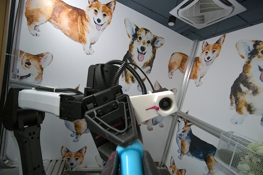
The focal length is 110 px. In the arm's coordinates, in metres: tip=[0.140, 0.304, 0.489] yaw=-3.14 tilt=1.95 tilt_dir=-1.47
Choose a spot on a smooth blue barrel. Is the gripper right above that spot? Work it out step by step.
Smooth blue barrel: at (129, 164)
Spot straight below the gripper: (131, 156)
Offset right in the image ≈ -0.002 m
Offset up in the image ≈ -0.015 m
Image right, in the arm's axes = (cos(yaw), sin(yaw)) = (cos(-3.14), sin(-3.14)) = (-1.000, -0.002)
Image up, in the arm's axes = (-sin(yaw), cos(yaw)) = (0.002, -1.000)
Move = offset right × image right + offset up × image up = -0.002 × (-1.000, -0.002) + (-0.015) × (0.002, -1.000) = (0.002, 0.015) m
New position = tip + move = (0.140, 0.304) + (0.002, 0.015) = (0.142, 0.319) m
Length of the move = √(0.002² + 0.015²) = 0.015 m
Lined up (within 0.02 m)? 0.015 < 0.02, so yes
